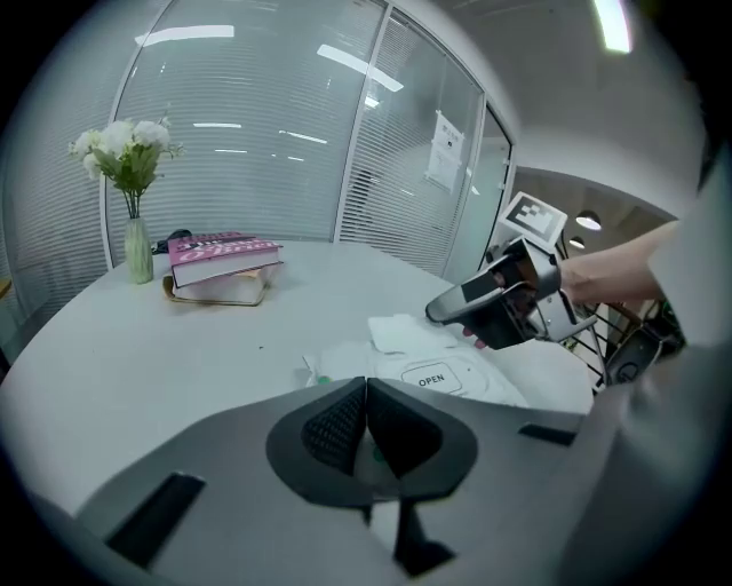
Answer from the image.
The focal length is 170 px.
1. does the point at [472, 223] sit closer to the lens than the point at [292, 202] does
No
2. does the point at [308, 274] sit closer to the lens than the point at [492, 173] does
Yes
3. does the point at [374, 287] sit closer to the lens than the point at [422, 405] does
No
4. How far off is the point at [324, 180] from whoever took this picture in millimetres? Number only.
688
